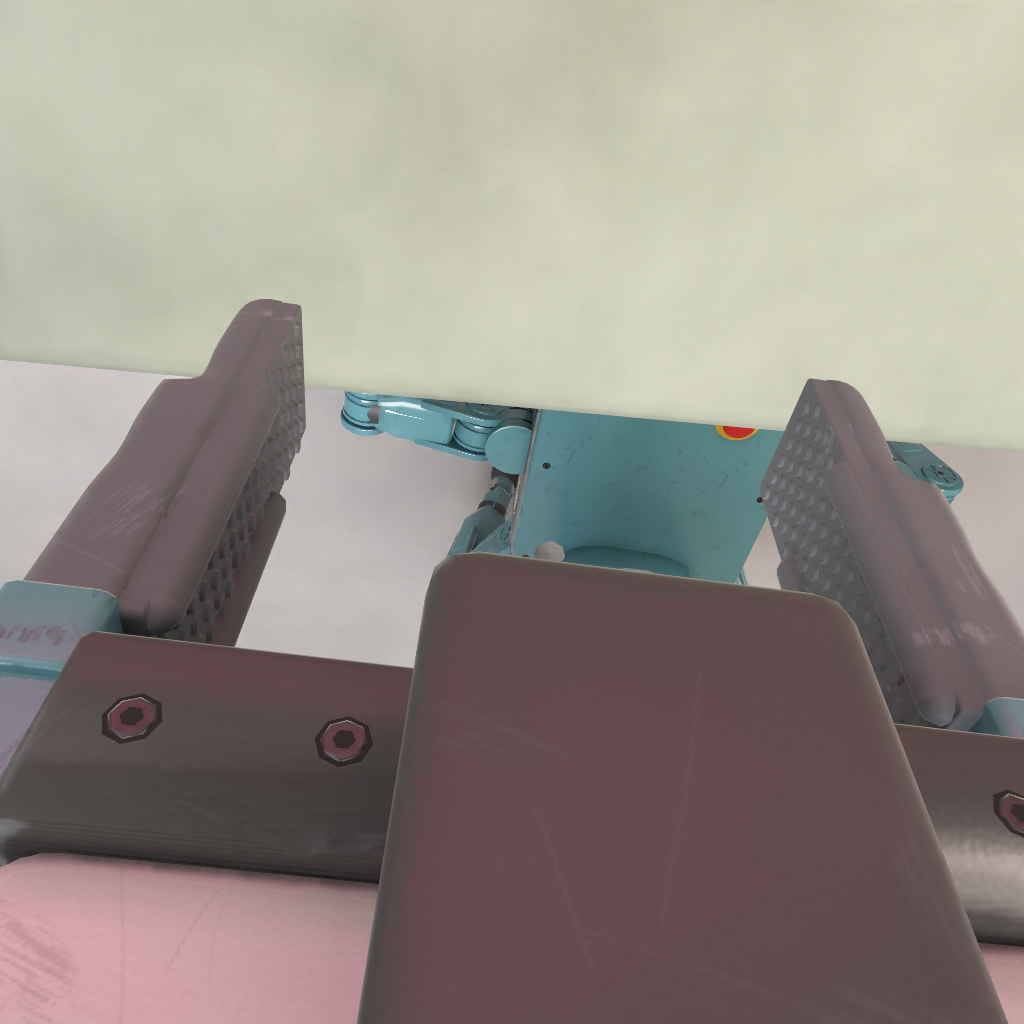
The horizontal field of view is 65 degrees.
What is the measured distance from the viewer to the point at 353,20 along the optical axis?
8.98 inches

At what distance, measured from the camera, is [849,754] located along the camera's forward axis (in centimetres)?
4.8

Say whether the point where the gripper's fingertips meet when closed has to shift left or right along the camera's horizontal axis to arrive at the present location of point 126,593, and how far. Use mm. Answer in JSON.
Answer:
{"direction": "left", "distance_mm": 50}

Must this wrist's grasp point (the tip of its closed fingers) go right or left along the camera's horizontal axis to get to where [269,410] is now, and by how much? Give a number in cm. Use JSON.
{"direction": "left", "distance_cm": 4.4}

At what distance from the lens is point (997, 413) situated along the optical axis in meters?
0.30

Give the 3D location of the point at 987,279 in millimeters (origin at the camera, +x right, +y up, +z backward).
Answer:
(159, 78, -266)

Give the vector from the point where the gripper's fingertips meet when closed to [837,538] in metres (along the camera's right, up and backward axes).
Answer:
(0.046, -0.026, 0.026)

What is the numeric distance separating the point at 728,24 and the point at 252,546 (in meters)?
0.20

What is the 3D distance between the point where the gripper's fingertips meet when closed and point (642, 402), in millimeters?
157

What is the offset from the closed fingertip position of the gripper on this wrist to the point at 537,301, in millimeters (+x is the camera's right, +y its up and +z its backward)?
(2, 53, -124)

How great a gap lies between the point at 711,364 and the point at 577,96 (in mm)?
104

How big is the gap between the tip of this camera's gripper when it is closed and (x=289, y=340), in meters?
0.05

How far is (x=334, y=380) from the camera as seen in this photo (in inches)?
12.18

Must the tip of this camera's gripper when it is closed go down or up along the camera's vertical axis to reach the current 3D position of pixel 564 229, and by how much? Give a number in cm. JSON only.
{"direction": "up", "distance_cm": 7.2}

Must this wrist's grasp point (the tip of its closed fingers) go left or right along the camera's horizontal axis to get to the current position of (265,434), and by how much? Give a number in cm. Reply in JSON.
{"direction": "left", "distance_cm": 4.4}

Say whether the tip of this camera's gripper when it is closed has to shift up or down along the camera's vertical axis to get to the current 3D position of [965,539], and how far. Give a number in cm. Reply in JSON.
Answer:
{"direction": "down", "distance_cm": 2.6}

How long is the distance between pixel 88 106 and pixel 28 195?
0.04 metres

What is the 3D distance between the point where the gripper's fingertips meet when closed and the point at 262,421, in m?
0.06

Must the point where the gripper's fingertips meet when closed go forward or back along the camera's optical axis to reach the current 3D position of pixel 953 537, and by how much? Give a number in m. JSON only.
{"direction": "back", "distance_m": 0.039}

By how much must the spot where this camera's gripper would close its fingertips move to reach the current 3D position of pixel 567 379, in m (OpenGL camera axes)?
(0.014, 0.028, -0.144)
